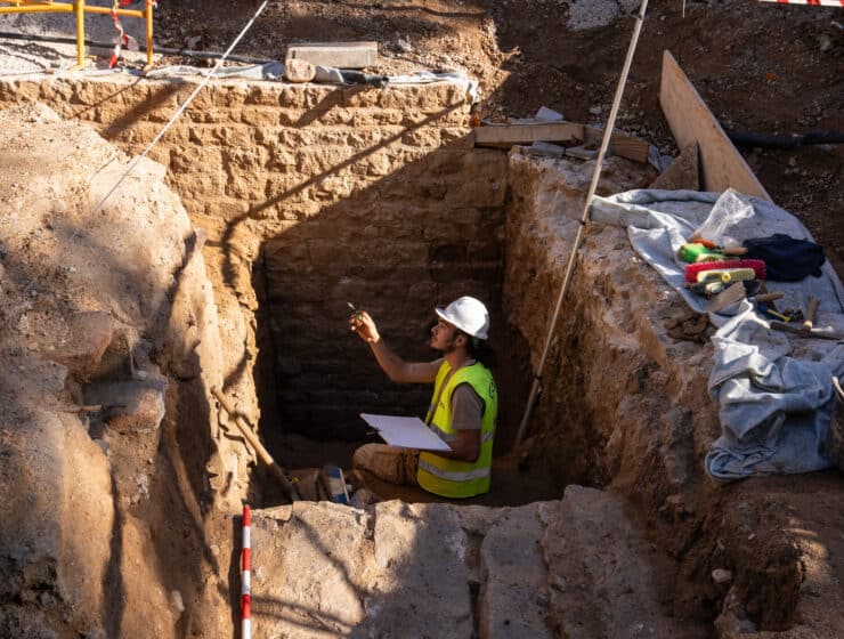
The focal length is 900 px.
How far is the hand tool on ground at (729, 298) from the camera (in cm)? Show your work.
Edges: (710, 313), (746, 288)
Physical size ~ 24.1 cm
Size in the image = sqrt((746 - 710)**2 + (313 - 288)**2) = 44 px
Distance = focal length * physical size / size in the image = 900 * 24.1 / 44 = 493.0 cm
